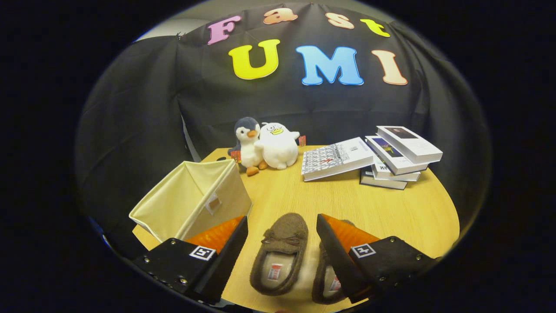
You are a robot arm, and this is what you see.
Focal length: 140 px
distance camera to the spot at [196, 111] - 31 inches
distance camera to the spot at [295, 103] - 28 inches
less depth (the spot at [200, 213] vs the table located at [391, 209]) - the spot at [200, 213]
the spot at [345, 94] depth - 25 inches
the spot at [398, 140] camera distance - 14 inches
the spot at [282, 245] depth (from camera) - 9 inches
